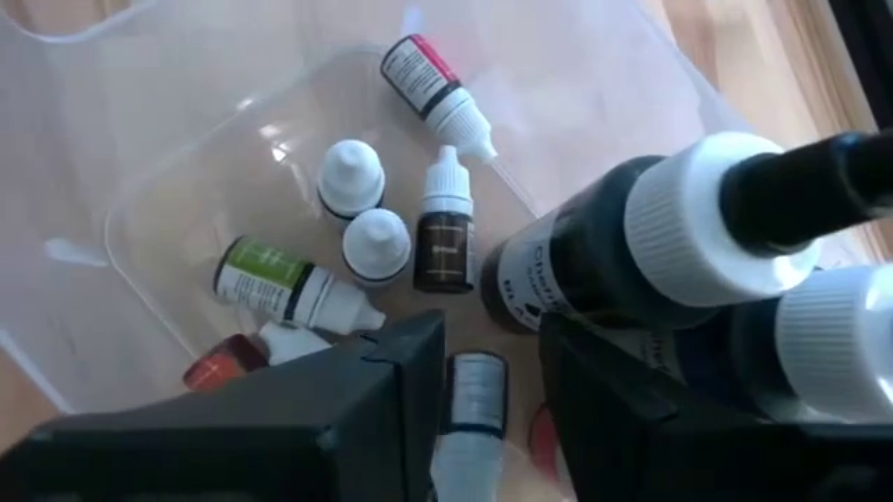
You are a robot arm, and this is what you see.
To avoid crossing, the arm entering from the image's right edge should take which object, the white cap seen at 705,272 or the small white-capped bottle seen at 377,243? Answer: the white cap
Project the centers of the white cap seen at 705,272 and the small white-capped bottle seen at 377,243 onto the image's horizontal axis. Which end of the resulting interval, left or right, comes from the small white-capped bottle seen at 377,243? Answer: left
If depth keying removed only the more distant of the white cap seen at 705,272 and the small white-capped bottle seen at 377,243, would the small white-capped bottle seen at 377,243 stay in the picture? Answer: no
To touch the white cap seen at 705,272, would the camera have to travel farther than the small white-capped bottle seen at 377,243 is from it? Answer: no
